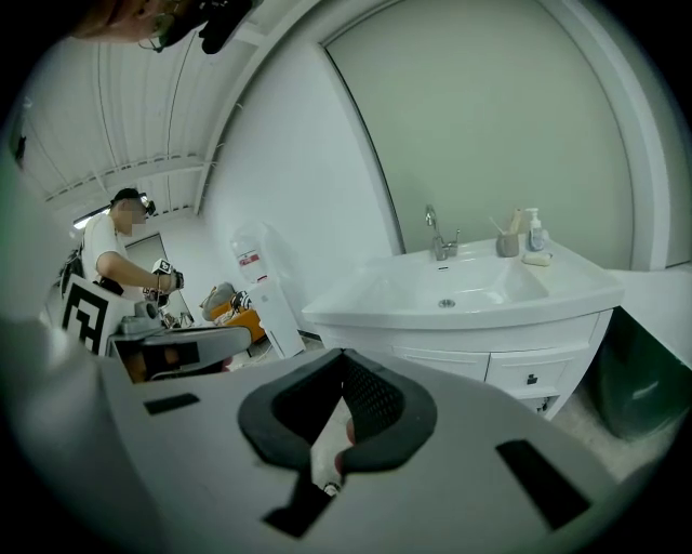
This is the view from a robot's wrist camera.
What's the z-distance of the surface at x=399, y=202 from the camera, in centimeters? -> 87.7 cm
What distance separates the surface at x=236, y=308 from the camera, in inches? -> 83.2 in
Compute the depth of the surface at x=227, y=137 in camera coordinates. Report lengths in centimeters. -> 142.9 cm
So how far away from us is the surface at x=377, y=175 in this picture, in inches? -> 33.5 in
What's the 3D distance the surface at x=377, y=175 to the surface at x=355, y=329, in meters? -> 0.826 m
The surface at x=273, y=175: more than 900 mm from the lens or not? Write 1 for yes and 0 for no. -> 1
